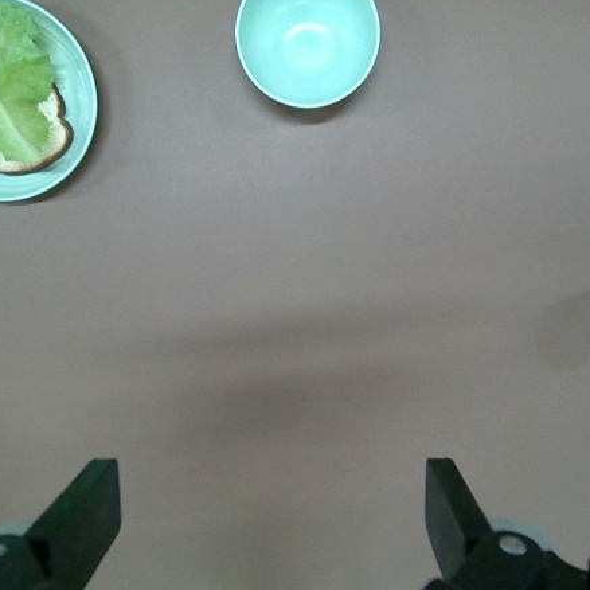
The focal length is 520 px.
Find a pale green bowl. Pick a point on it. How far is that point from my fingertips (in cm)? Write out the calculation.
Where the fingertips would meet: at (273, 470), depth ≈ 16.4 cm
Pale green bowl: at (307, 18), depth ≈ 52.0 cm
Ahead = object depth - fingertip depth = 52.0 - 16.4 = 35.6 cm
Right of the fingertips ≈ 1.1 cm
Down from the fingertips ≈ -31.8 cm
Total distance = sqrt(ahead^2 + right^2 + down^2) = sqrt(35.6^2 + 1.1^2 + (-31.8)^2) = 47.7 cm
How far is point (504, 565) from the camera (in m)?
0.10
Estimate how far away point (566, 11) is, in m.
0.54
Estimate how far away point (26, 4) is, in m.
0.50
